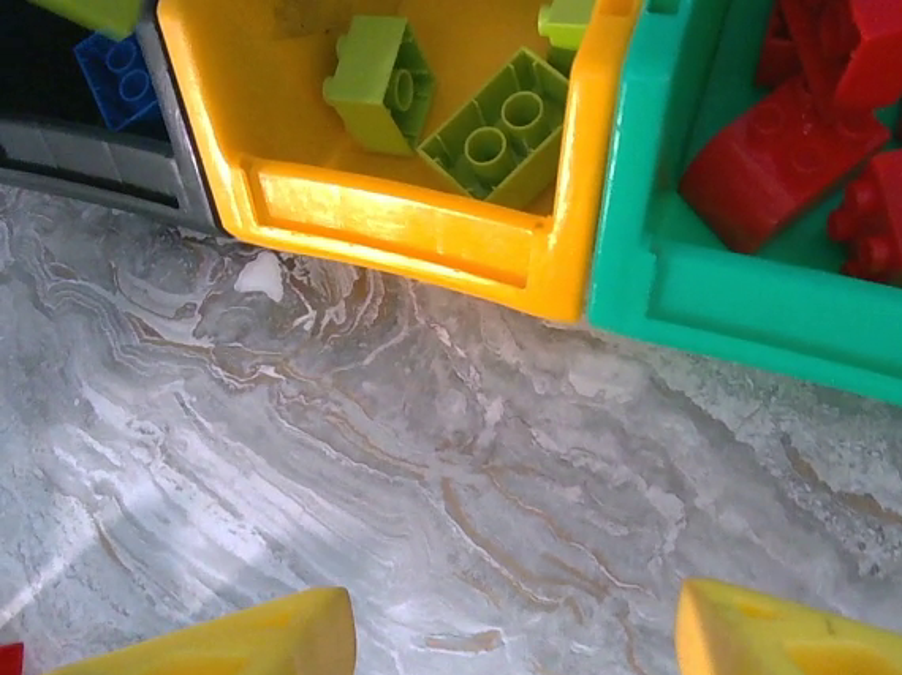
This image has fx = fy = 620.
<question>From the camera, how far is the long lime green lego at column 382, row 86?</question>
<answer>The z-distance from the camera to the long lime green lego at column 382, row 86 is 19.1 cm.</answer>
<question>From the camera, how far is the blue lego at column 114, row 67?</question>
<answer>The z-distance from the camera to the blue lego at column 114, row 67 is 23.6 cm.</answer>
<question>What would it take, sideways and vertically, for the arm to point at the blue lego at column 114, row 67?</question>
<answer>Pointing the fingers straight at the blue lego at column 114, row 67 calls for a shift of 15.2 cm to the left and 8.1 cm up.</answer>
<question>sideways offset the long lime green lego at column 382, row 86 vs gripper</question>
<answer>The left/right gap between the gripper fingers and the long lime green lego at column 382, row 86 measures 4.0 cm to the left.</answer>
<question>From the camera's perspective on the wrist, up or down to point at the long lime green lego at column 382, row 86?</question>
<answer>Going by the hand-eye camera, the hand must shift toward the long lime green lego at column 382, row 86 up.</answer>
